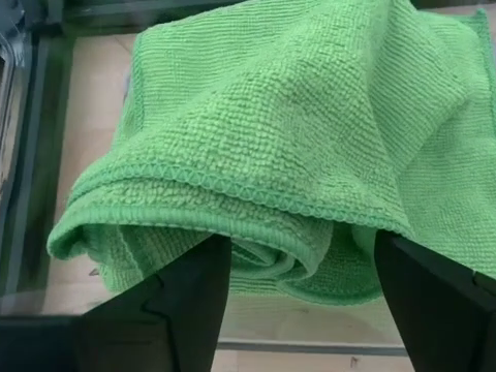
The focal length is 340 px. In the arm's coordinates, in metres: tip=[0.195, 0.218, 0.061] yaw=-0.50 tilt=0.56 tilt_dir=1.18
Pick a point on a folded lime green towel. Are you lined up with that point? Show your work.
Folded lime green towel: pixel (302, 145)
Spot straight below the gripper: (305, 247)
Error right in the image ~ -0.001 m
Error up in the image ~ 0.028 m
Image right, in the arm's axes = (cos(yaw), sin(yaw)) = (cos(-0.50), sin(-0.50)) = (0.878, -0.479)
Image up, in the arm's axes = (-sin(yaw), cos(yaw)) = (0.479, 0.878)
Move = error right * image right + error up * image up = -0.001 * (0.878, -0.479) + 0.028 * (0.479, 0.878) = (0.013, 0.025) m
New position = tip + move = (0.195, 0.218) + (0.013, 0.025) = (0.208, 0.243) m
Length of the move = sqrt(0.013**2 + 0.025**2) = 0.028 m
Lined up (within 0.02 m)? 0.028 >= 0.02, so no
